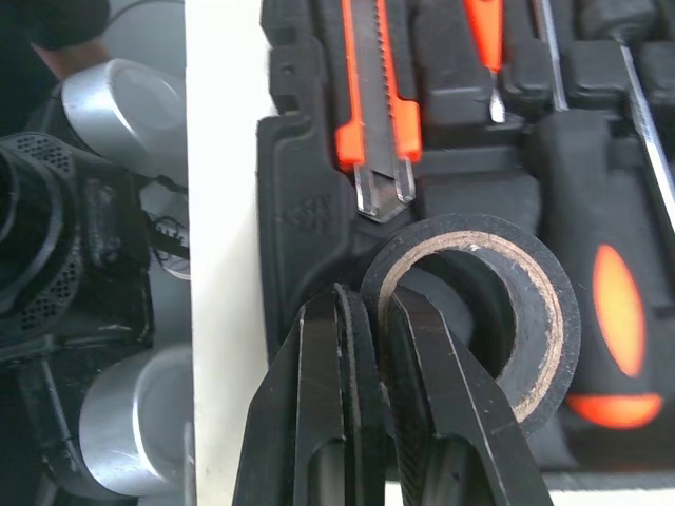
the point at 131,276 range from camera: 26.5 centimeters
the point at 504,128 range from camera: 14.4 centimeters
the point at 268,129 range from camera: 13.1 centimeters
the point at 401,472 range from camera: 6.8 centimeters
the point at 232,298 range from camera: 12.5 centimeters
